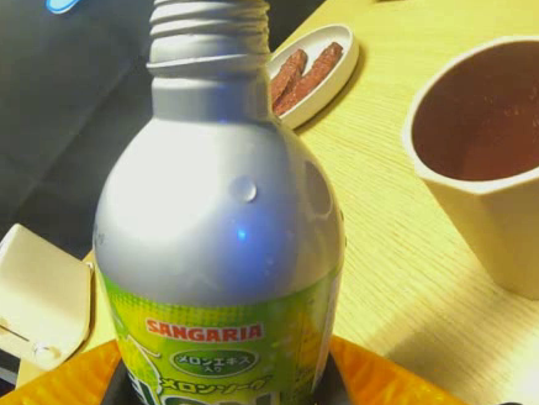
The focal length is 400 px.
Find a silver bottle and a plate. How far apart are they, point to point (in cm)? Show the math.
Silver bottle: pixel (220, 221), depth ≈ 7.9 cm
Plate: pixel (334, 32), depth ≈ 51.3 cm
Offset across the image ≈ 28.4 cm
Depth offset = 51.3 − 7.9 = 43.4 cm
Straight-line distance = √(offset across the image² + depth offset²) = √(28.4² + 43.4²) = 51.9 cm
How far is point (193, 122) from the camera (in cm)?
8.6
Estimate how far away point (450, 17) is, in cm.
38.7
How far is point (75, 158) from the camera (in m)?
0.701
